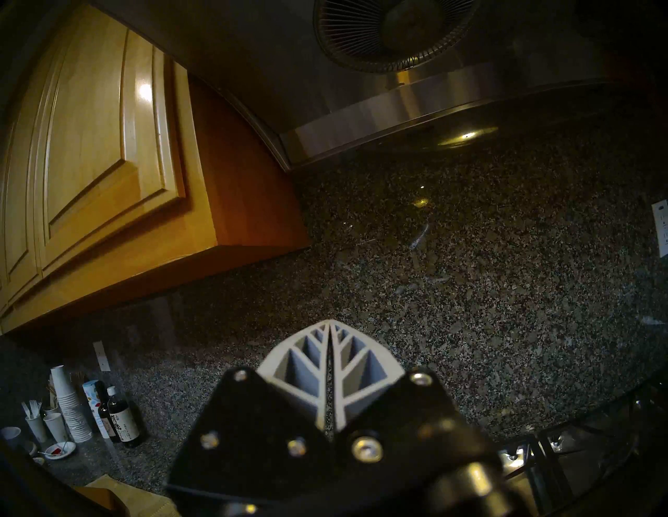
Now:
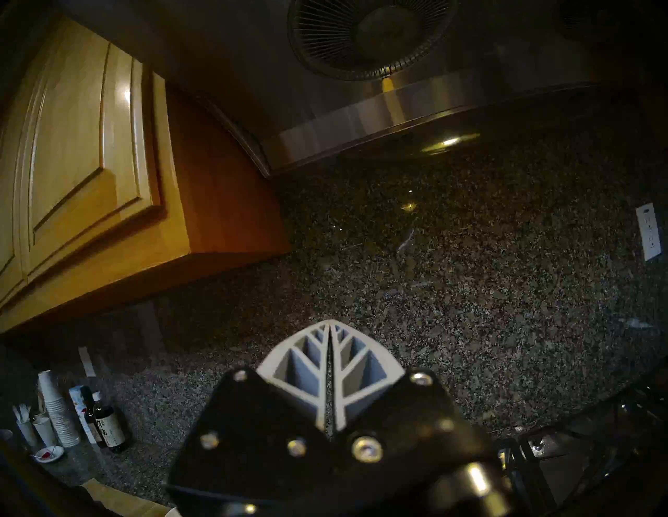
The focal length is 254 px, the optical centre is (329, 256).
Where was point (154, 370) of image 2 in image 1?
[170, 365]
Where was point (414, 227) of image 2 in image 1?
[435, 221]
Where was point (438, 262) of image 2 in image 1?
[460, 256]
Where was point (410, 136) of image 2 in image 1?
[431, 129]
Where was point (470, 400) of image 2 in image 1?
[490, 397]
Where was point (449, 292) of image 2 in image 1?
[471, 287]
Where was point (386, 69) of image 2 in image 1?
[409, 61]
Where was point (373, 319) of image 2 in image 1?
[393, 314]
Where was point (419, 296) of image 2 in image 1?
[440, 291]
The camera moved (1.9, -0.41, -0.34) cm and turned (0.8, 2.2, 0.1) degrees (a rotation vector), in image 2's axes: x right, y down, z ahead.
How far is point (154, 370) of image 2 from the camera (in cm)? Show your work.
Same point in image 1: (170, 365)
Lens distortion: too large to triangulate
Depth by eye: about 63.3 cm
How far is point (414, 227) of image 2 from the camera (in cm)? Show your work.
Same point in image 1: (435, 221)
Lens distortion: small
Corrected for the turn = (435, 221) rotated by (-0.8, -2.2, -0.1) degrees = (423, 225)
Shift in x = 423 - 414 = 9 px, too small to triangulate
Depth by eye: about 46.8 cm
